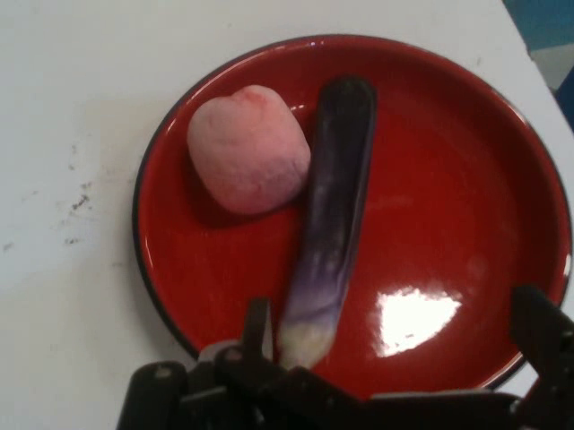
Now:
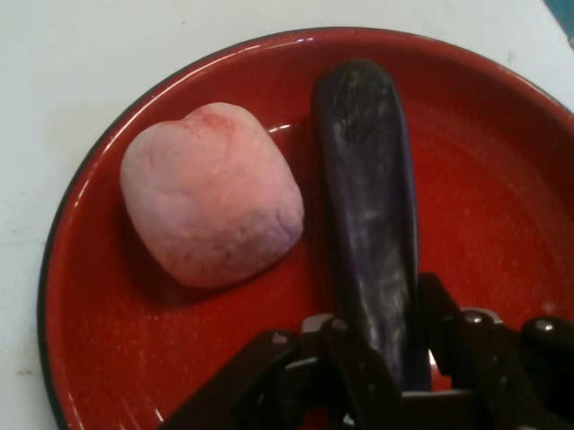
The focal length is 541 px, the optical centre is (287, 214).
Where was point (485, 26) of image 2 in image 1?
[462, 35]
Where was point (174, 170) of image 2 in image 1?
[226, 129]
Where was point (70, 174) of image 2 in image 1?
[146, 135]
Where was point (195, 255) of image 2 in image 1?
[237, 188]
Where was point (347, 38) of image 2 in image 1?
[350, 42]
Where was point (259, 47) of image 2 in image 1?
[285, 47]
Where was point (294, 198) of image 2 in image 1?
[305, 153]
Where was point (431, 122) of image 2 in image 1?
[411, 106]
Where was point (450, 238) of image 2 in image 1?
[418, 191]
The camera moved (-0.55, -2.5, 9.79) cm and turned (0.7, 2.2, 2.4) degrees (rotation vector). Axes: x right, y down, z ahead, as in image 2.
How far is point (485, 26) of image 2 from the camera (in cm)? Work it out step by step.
Match in image 1: (462, 35)
Lens distortion: small
With the camera's turn undone = (462, 35) rotated by (-0.7, -2.2, -2.4) degrees = (431, 38)
Shift in x = 431 − 485 = -54 px
Pixels from centre = 431 − 287 = 144 px
Depth = (focal length × move right − pixels from centre × move ahead) ÷ shift = (541 × (-0.55) − 144 × 9.79) ÷ (-54) = (-297.55 − 1409.76) ÷ (-54) = -1707.31 ÷ (-54) = 31.6 cm
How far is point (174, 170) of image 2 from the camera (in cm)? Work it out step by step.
Match in image 1: (226, 129)
Lens distortion: small
With the camera's turn undone = (226, 129) rotated by (-0.7, -2.2, -2.4) degrees = (202, 138)
Shift in y = 138 − 170 = -32 px
Pixels from centre = 138 − 214 = -76 px
Depth = (focal length × move down − pixels from centre × move ahead) ÷ shift = (541 × (-2.5) − (-76) × 9.79) ÷ (-32) = (-1352.5 − (-744.04)) ÷ (-32) = -608.46 ÷ (-32) = 19.0 cm
